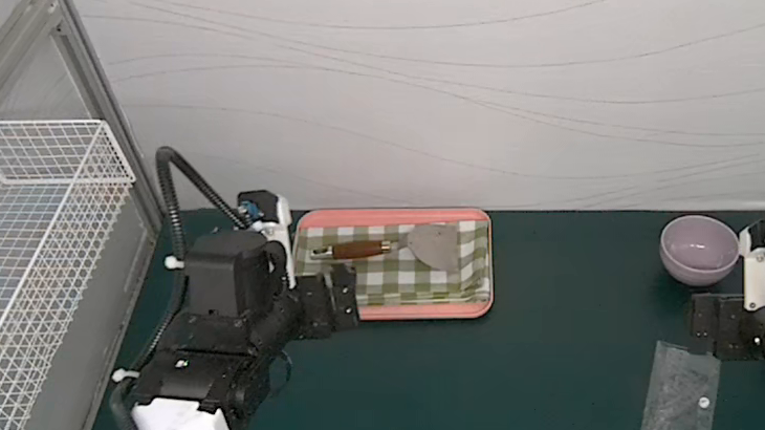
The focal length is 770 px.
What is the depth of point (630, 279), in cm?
119.1
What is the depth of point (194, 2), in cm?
98.2
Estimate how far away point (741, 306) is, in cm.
79.4
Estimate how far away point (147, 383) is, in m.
0.562
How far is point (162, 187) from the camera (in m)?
0.586
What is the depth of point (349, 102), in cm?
109.1
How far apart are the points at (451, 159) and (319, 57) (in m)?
0.249
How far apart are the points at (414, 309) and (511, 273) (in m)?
0.157
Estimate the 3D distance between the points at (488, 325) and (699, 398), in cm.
30.9
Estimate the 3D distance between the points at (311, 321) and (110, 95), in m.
0.575
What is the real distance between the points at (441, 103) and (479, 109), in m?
0.056
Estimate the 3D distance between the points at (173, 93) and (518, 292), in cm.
56.1
